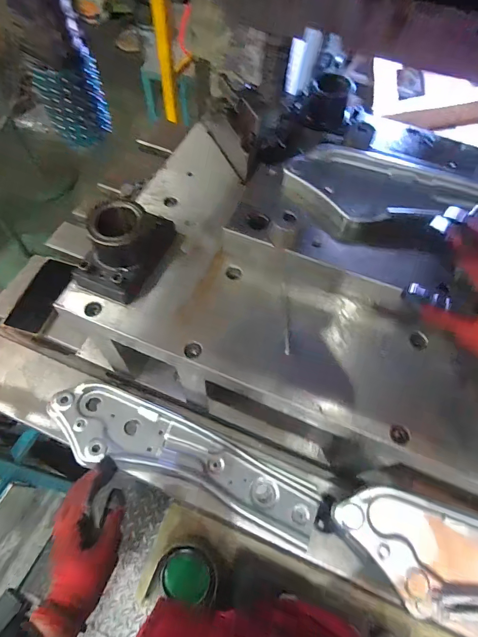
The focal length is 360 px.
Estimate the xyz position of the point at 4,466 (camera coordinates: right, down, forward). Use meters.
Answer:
(-0.554, 0.351, 0.864)

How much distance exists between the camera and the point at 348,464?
541 millimetres

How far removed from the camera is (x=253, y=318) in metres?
0.46

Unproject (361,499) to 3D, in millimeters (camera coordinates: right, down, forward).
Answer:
(157, 233, 468)

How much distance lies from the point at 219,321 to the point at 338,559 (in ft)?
1.25

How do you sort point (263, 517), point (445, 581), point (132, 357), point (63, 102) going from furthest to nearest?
1. point (132, 357)
2. point (263, 517)
3. point (445, 581)
4. point (63, 102)

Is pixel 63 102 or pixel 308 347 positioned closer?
pixel 63 102

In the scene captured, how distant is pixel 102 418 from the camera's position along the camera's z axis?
0.58 m

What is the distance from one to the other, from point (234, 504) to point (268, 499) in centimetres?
5.0

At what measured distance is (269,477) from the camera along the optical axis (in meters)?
0.55

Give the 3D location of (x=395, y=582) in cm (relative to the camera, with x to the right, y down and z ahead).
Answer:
(18.8, 31.8, 43.8)

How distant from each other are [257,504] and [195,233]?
397mm

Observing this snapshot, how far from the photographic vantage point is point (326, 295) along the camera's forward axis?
458 millimetres

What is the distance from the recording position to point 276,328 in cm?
45.6

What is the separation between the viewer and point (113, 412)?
58.4 centimetres

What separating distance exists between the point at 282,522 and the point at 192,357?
0.29 m

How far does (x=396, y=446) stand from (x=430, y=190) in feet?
1.06

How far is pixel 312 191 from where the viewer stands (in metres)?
0.46

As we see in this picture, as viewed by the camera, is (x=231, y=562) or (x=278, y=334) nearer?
(x=278, y=334)

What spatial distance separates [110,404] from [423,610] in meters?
0.50

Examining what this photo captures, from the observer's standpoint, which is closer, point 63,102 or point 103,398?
point 63,102

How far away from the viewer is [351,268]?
1.498ft

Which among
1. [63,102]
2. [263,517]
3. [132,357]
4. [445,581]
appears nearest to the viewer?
[63,102]
